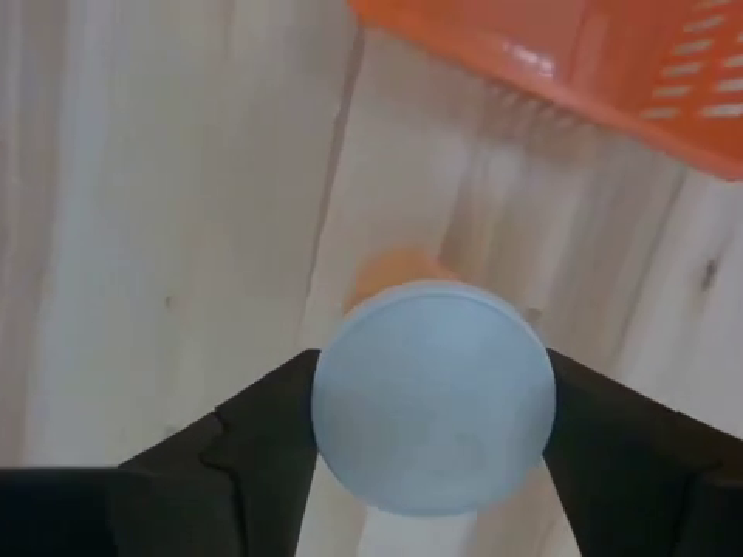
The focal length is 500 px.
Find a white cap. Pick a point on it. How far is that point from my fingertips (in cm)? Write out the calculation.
Where the fingertips would meet: at (427, 366), depth ≈ 10.9 cm
White cap: at (345, 404), depth ≈ 8.9 cm
Forward = object depth − fingertip depth = 8.9 − 10.9 = -2.0 cm
Right of the fingertips ≈ -1.6 cm
Down from the fingertips ≈ 0.3 cm
Distance = √(forward² + right² + down²) = √((-2.0)² + (-1.6)² + 0.3²) = 2.6 cm
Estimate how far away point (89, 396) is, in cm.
19.3
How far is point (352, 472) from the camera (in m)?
0.092
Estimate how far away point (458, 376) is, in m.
0.089
